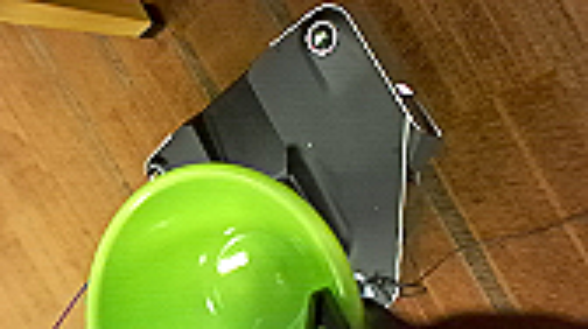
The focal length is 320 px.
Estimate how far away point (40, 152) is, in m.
1.513
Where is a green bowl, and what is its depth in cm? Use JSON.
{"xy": [222, 257], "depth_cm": 16.4}
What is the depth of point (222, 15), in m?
0.923
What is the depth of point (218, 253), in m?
0.164
